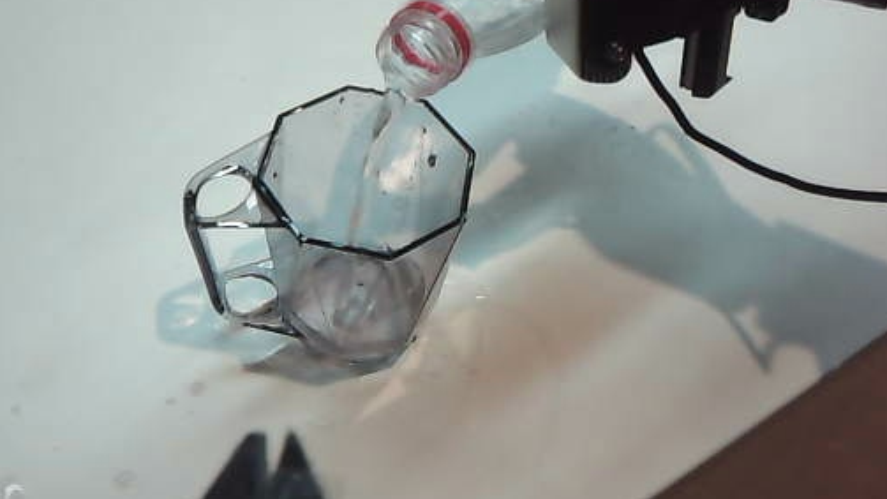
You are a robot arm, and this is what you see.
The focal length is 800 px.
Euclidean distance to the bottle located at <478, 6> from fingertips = 8.7 inches
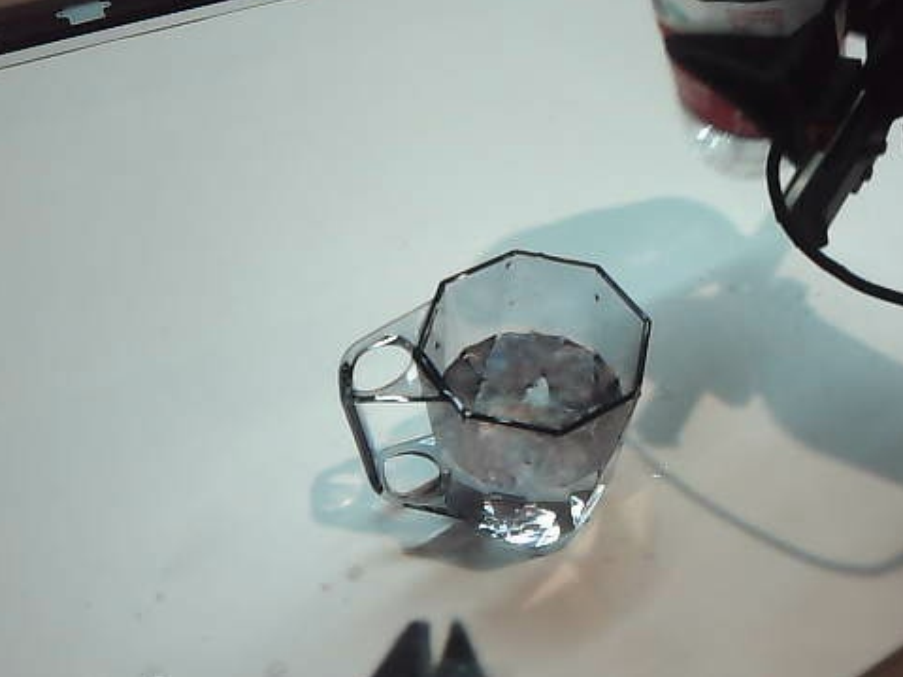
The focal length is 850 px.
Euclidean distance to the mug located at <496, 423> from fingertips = 7.2 inches
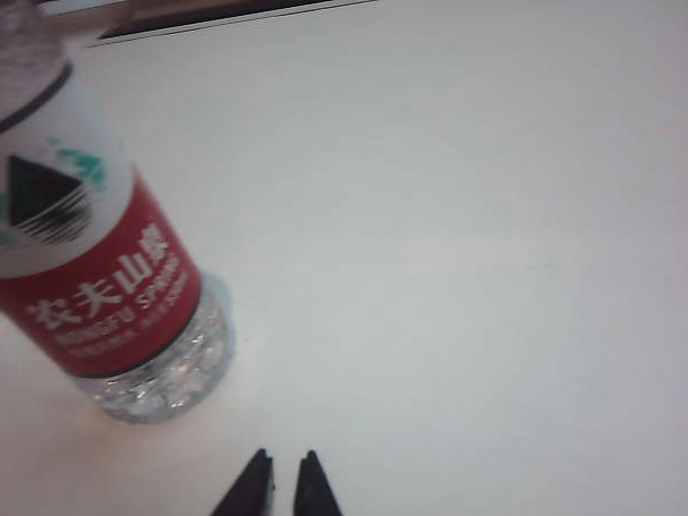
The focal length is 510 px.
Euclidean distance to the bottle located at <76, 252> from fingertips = 3.7 inches
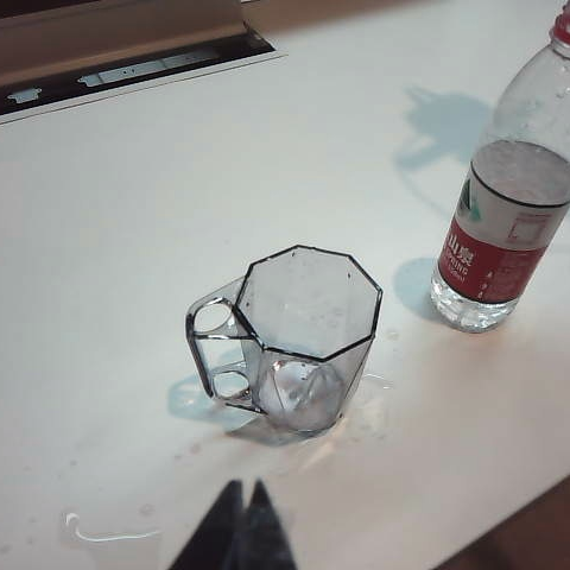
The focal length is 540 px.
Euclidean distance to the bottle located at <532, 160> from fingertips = 10.8 inches
